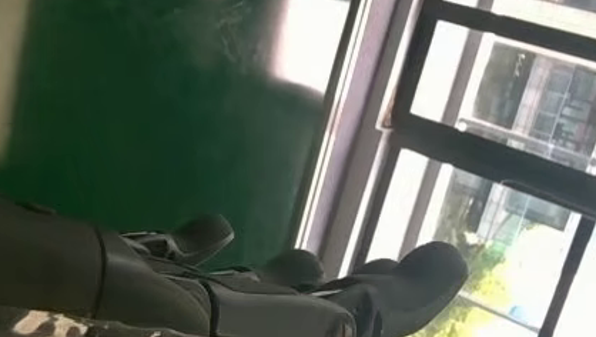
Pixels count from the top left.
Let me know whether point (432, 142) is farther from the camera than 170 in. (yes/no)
no
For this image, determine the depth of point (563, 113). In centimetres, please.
approximately 248.2 cm
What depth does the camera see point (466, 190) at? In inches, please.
approximately 106.1 in
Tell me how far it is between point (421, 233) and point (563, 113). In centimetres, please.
approximately 80.0 cm
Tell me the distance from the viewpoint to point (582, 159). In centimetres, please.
approximately 245.0 cm
